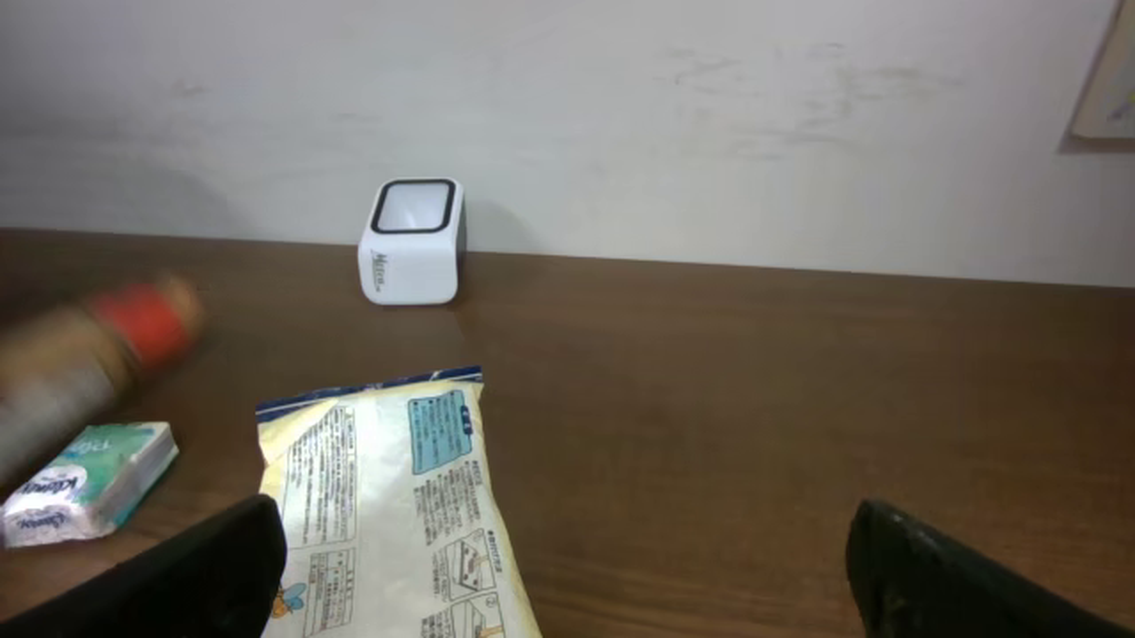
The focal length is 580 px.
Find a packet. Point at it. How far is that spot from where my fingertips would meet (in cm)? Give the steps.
Where the fingertips would meet: at (561, 528), depth ~ 9.5 cm
Packet: at (77, 502), depth ~ 28.6 cm
Ahead = object depth - fingertip depth = 28.6 - 9.5 = 19.1 cm
Right of the fingertips ~ -24.4 cm
Down from the fingertips ~ 5.8 cm
Distance = sqrt(ahead**2 + right**2 + down**2) = sqrt(19.1**2 + (-24.4)**2 + 5.8**2) = 31.5 cm
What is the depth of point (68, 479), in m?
0.299
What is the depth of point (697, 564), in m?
0.289
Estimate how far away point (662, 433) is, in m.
0.378
